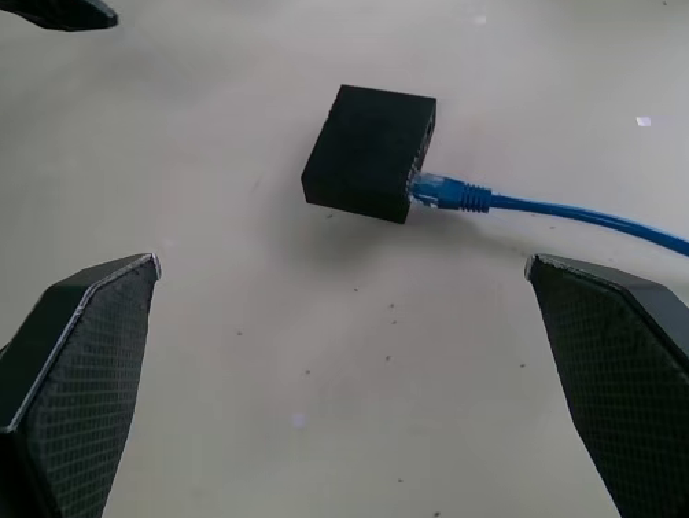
Q1. Find the distance between the spot at x=674, y=329 and the camera. Answer in a sentence.
A1. From where the picture was taken, the spot at x=674, y=329 is about 2.8in away.

Q2. Find the box. Give the pixel, then the depth in inches.
A2. x=368, y=154, 8.6in

